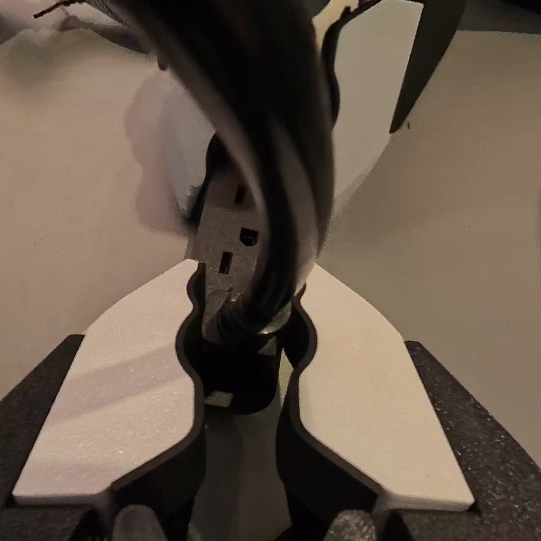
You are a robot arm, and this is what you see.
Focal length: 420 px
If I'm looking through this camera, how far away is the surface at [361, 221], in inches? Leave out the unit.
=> 7.9
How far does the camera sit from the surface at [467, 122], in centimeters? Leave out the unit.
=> 24.2
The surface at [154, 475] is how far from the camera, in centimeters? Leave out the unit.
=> 6.4
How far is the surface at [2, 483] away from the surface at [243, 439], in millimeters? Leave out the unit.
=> 103
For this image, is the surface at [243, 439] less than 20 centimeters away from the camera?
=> Yes
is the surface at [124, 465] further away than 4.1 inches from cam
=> No
